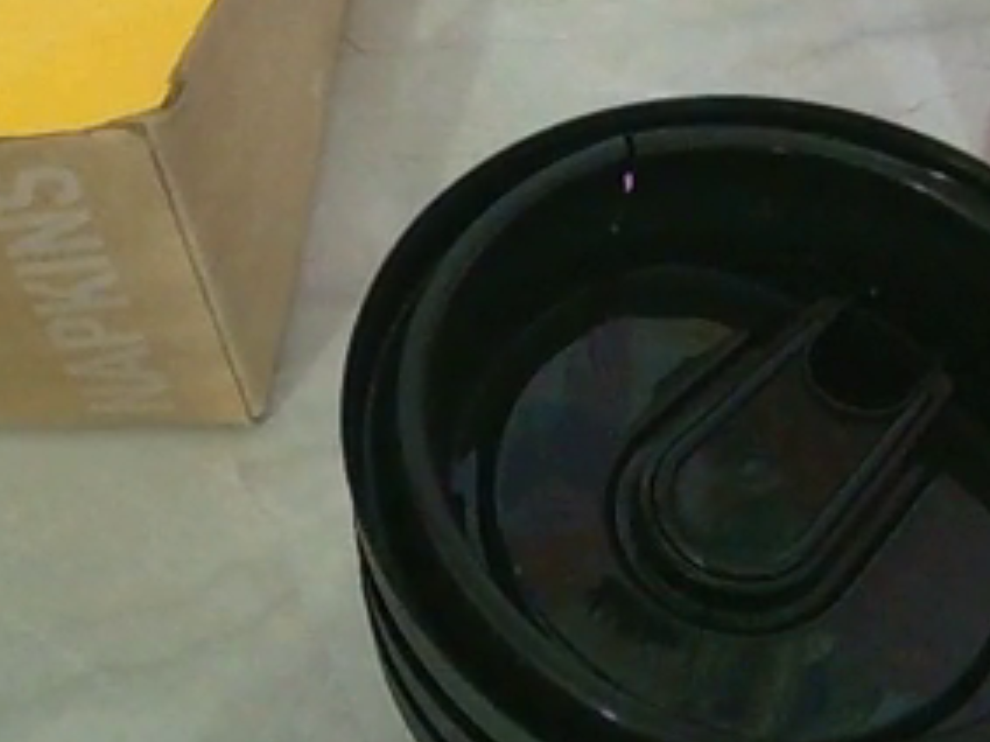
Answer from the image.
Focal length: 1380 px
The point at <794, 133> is five centimetres above the tabletop.
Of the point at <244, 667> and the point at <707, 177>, the point at <244, 667> is lower.
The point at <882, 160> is five centimetres above the tabletop.
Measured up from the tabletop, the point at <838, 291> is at four centimetres.
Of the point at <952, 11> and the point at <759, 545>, the point at <952, 11> is lower.
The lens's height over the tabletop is sixteen centimetres.
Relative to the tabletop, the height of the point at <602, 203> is five centimetres.
